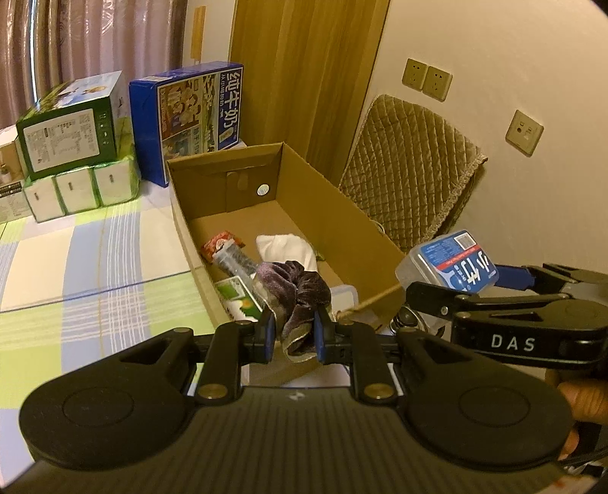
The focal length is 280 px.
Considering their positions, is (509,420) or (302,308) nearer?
(509,420)

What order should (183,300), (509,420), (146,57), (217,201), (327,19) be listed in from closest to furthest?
(509,420), (183,300), (217,201), (327,19), (146,57)

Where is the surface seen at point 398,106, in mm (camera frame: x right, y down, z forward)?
(312, -412, 759)

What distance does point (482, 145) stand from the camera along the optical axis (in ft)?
1.987

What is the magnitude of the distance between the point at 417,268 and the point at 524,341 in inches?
3.76

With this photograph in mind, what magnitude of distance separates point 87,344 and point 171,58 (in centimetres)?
141.2

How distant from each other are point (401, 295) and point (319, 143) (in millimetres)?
782

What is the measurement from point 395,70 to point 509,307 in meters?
0.919

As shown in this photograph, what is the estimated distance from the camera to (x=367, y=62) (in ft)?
2.676

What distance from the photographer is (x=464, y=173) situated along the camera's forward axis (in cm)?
61.3

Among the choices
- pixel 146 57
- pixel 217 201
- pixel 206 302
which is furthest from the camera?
pixel 146 57

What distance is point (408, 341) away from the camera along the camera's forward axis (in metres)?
0.085

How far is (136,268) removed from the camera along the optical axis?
0.404 m

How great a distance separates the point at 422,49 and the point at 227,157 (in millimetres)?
695

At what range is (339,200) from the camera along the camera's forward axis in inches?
15.98

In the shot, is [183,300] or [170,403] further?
[183,300]

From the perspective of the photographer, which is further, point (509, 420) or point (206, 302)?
point (206, 302)

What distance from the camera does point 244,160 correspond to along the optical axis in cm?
47.4

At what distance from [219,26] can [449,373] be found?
3.020 ft

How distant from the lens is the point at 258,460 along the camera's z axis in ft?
0.132

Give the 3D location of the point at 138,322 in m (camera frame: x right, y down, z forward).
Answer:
(-0.219, 0.112, 0.340)

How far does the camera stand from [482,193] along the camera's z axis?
0.650 meters

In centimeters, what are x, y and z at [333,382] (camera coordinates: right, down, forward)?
(4.7, 17.8, 32.7)
